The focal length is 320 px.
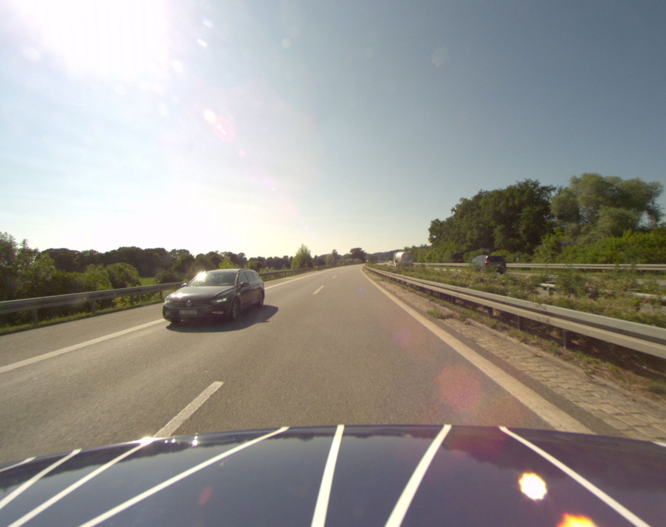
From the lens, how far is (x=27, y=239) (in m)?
30.9

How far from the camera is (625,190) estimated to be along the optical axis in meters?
42.2

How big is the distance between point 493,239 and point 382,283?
1489 inches

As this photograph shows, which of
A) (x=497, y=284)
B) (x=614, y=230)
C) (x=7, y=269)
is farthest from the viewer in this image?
(x=614, y=230)

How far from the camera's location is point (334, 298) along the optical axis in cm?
1470

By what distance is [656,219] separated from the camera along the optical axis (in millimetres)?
43127

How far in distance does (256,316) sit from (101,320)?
4.90 metres

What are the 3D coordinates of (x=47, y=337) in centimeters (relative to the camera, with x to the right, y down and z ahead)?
(-707, 185, 803)

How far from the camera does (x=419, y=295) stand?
1400cm

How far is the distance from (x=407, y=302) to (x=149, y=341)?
9186 mm

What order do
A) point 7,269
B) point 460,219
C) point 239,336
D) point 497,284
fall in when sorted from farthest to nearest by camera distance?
point 460,219, point 7,269, point 497,284, point 239,336

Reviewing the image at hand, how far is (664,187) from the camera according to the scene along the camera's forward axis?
43617 mm

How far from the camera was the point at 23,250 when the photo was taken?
3077 centimetres

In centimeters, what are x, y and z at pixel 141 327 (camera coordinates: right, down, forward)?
(-531, 180, 896)

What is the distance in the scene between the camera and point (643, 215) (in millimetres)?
40977

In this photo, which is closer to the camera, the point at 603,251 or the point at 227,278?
the point at 227,278

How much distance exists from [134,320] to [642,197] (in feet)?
185

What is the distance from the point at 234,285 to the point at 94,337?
3.80 meters

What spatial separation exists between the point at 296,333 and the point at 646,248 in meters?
27.6

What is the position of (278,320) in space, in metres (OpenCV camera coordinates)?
(-1.60, 1.72, 9.47)

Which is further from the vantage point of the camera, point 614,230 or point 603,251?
point 614,230

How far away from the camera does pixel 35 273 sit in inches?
1221

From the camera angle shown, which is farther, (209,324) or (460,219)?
(460,219)
